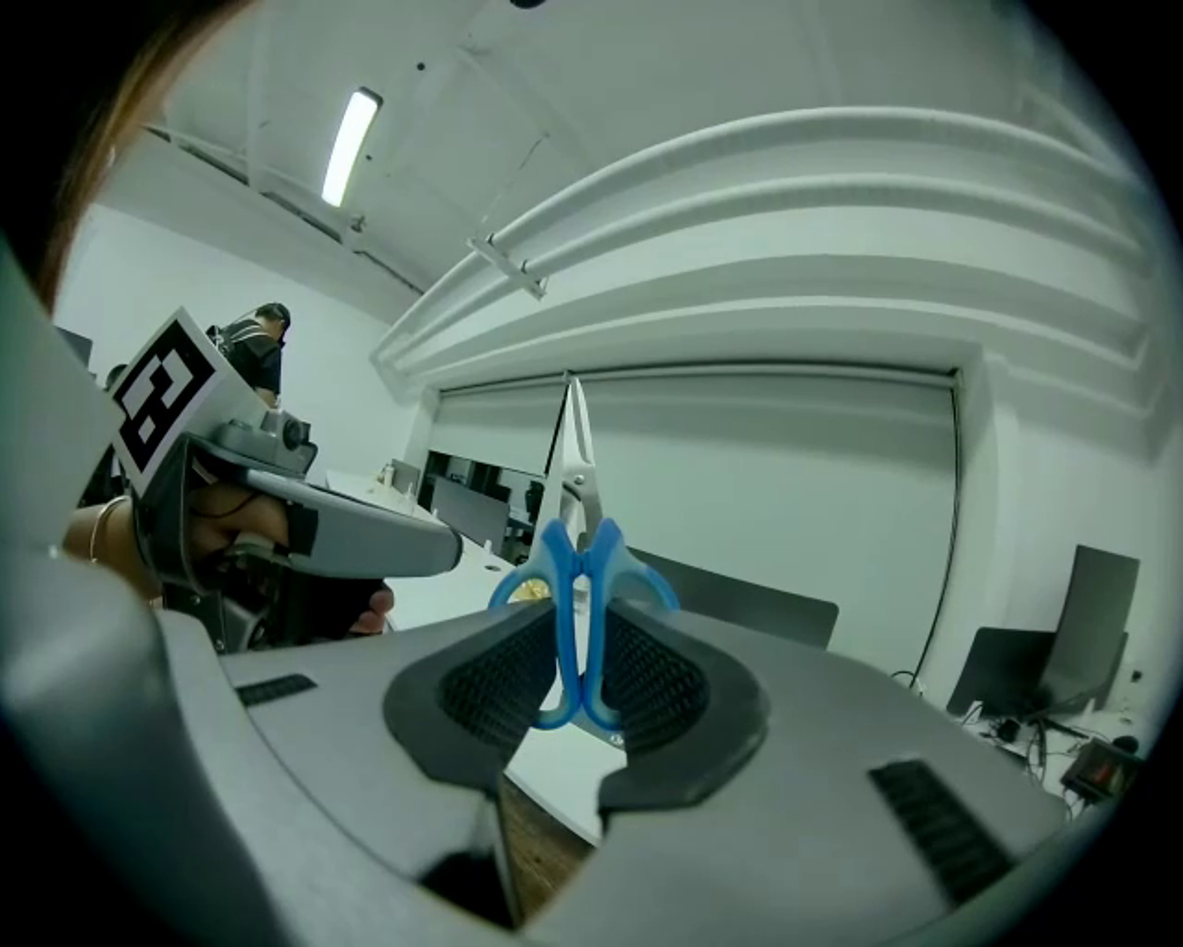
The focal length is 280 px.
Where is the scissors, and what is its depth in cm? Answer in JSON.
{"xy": [605, 557], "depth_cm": 10.7}
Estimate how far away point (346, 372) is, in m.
2.37
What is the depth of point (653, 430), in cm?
122.5
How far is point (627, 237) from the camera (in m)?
0.81
